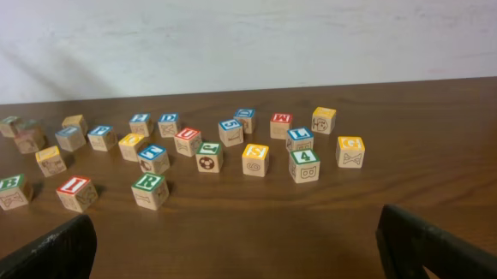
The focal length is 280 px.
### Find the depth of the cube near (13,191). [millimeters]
approximately 344 millimeters

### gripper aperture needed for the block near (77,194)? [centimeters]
approximately 4.4 centimeters

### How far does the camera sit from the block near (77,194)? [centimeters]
approximately 32.7 centimeters

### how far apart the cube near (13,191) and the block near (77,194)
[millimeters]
approximately 92 millimeters

